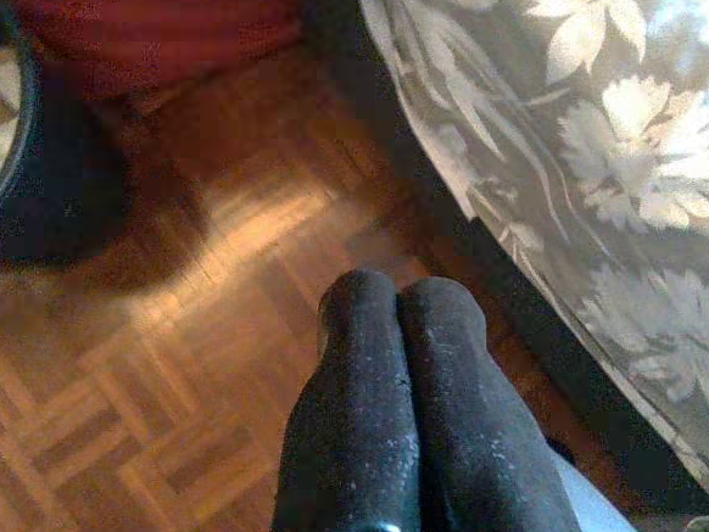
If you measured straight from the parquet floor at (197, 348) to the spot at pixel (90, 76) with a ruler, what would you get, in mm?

~361 millimetres

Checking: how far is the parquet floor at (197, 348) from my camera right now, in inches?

Estimated at 26.0 inches.

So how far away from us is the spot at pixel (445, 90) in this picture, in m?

It's about 0.387 metres away.

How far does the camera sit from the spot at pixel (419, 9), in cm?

Roughly 34.9 centimetres from the viewpoint.

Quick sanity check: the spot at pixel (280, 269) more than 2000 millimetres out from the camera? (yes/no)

No

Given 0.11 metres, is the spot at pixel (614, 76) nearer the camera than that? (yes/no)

No

